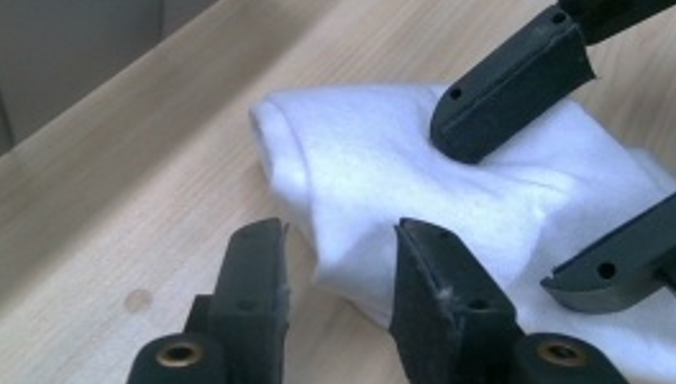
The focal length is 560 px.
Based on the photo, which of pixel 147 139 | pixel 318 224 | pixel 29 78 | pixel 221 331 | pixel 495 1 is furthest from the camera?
pixel 495 1

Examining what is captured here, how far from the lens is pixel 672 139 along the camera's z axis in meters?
0.22

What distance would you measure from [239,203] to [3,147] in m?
0.06

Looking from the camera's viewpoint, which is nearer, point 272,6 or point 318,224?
point 318,224

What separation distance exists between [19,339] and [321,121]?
0.263 ft

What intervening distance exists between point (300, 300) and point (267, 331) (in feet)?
0.23

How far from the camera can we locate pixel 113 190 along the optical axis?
0.463ft

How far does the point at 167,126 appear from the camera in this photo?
0.16 m

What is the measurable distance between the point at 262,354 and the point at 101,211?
8.9cm

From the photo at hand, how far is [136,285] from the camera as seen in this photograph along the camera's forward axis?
0.417 feet

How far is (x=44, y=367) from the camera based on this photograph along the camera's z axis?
111 mm

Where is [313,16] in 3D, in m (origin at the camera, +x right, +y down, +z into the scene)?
(-0.009, -0.064, 0.207)

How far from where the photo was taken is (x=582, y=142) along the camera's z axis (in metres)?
0.14

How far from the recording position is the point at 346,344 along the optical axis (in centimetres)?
13.2

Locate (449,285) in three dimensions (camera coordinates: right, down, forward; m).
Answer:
(0.014, 0.012, 0.073)

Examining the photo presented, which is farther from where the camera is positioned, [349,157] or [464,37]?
[464,37]

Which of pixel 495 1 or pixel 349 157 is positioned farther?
pixel 495 1

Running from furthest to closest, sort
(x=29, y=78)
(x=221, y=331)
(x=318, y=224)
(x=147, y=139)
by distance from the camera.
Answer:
1. (x=147, y=139)
2. (x=29, y=78)
3. (x=318, y=224)
4. (x=221, y=331)

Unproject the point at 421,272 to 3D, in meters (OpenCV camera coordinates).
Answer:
(0.012, 0.011, 0.079)

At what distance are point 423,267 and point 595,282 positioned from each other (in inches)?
1.47

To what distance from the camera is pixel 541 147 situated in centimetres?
13.8

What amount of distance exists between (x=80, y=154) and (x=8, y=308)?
46mm

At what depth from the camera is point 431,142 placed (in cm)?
13.4
